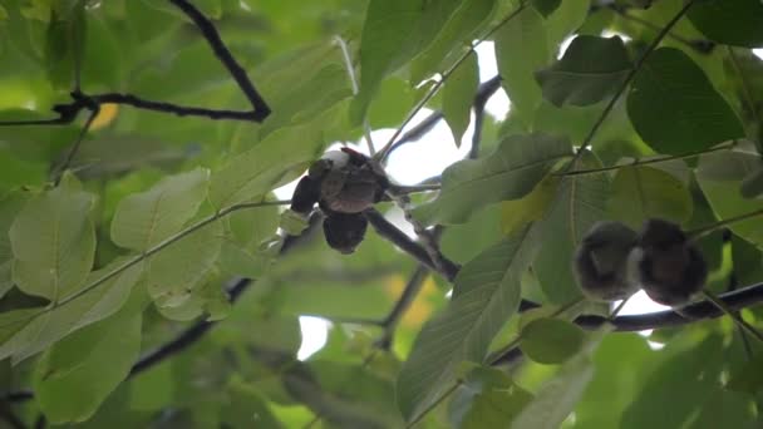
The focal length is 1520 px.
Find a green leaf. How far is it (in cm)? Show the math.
Location: (464, 323)
Opposite edges: (402, 410), (527, 235)
Apparent size = √((527 − 402)² + (410 − 235)²) = 215 px
Actual size ≈ 11.7 cm
Depth = focal length × actual size / apparent size = 1520 × 11.7 / 215 = 82.7 cm
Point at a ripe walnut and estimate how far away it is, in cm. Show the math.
Location: (341, 195)
Opposite edges: (335, 248), (345, 148)
Apparent size = √((345 − 335)² + (248 − 148)²) = 100 px
Actual size ≈ 5.6 cm
Depth = focal length × actual size / apparent size = 1520 × 5.6 / 100 = 85.1 cm
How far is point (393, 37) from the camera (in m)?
0.80
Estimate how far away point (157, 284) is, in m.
0.84
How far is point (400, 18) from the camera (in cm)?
80.2
